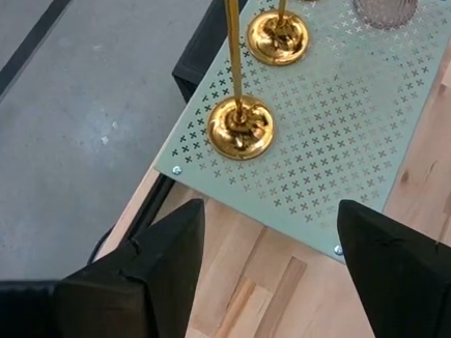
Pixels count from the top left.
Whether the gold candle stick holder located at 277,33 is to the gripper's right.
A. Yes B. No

A. Yes

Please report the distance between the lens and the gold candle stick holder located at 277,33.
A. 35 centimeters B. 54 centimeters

A. 35 centimeters

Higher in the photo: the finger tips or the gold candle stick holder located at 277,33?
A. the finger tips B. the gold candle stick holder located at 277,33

B. the gold candle stick holder located at 277,33

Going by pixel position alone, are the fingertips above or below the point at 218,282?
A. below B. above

B. above

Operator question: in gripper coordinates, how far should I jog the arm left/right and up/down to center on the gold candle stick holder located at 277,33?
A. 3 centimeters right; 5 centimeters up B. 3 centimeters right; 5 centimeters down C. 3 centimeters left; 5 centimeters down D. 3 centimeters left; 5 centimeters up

A. 3 centimeters right; 5 centimeters up

